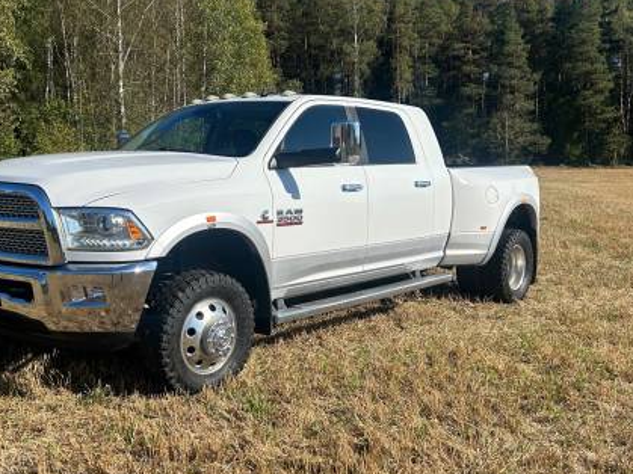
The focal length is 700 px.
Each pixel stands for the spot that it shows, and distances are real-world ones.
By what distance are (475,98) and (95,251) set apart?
6741cm

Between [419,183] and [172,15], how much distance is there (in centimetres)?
2878

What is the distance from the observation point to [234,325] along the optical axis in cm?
459

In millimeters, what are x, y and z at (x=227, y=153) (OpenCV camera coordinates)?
(-645, -606, 5029)

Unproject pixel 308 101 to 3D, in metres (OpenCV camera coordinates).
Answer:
(-0.06, -1.04, 5.40)

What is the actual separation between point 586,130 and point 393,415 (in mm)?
64601

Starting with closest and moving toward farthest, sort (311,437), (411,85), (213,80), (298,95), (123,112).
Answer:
(311,437) < (298,95) < (123,112) < (213,80) < (411,85)

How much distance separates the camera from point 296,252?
4.98 meters

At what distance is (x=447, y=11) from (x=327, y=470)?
73.9 m

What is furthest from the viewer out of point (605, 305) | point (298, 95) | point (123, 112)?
point (123, 112)

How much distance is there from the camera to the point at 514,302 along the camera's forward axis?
24.7 feet

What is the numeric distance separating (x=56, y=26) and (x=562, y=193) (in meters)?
23.0

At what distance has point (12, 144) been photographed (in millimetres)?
26148

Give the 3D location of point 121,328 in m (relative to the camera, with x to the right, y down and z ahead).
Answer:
(-1.13, 0.53, 4.00)

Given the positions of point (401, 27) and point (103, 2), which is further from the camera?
point (401, 27)

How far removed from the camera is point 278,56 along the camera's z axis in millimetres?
66125

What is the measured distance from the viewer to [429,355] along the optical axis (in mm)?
5356

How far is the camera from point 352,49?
183 ft

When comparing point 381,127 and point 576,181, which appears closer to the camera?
point 381,127

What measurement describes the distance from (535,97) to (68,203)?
7090 centimetres

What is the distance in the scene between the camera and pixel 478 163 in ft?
25.5

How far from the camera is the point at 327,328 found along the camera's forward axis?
6184mm

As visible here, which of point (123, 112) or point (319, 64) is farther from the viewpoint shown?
point (319, 64)
